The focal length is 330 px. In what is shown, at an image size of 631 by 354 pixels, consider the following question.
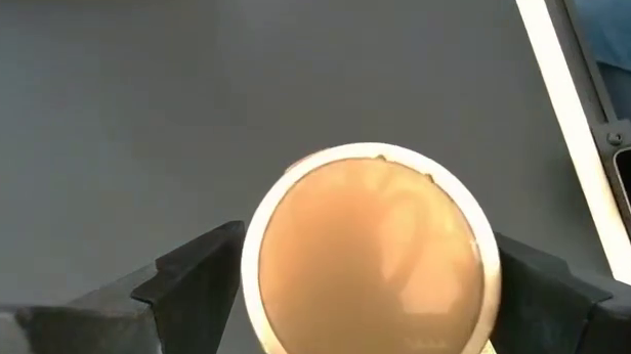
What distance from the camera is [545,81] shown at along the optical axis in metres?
0.207

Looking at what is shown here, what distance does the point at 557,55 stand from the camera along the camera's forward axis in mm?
210

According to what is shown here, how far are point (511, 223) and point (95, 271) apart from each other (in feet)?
0.770

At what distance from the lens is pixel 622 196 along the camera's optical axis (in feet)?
0.617

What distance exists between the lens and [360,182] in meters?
0.079

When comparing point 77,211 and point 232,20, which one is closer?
point 77,211

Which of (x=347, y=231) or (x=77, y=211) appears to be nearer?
(x=347, y=231)

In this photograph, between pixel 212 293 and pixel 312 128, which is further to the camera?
pixel 312 128

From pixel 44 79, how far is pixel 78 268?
0.117 metres

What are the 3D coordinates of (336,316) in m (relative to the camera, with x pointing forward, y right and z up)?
(0.074, 0.005, -0.031)

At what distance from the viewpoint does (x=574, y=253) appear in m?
0.187

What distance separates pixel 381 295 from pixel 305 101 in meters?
0.146

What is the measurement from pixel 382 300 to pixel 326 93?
5.89 inches

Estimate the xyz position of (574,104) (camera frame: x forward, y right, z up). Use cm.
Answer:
(20.4, 16.0, 4.5)

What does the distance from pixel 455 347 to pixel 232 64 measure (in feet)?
0.617

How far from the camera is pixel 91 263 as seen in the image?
18.0 centimetres

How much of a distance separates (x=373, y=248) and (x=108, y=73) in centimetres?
20.4

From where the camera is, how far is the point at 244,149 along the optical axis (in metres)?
0.194

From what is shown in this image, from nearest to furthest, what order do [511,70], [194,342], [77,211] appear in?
[194,342] → [77,211] → [511,70]

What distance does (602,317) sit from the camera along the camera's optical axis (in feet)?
0.179

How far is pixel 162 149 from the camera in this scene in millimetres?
193

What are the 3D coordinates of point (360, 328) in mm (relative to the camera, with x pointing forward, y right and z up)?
(74, 10, -34)

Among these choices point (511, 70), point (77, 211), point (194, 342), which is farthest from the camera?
point (511, 70)
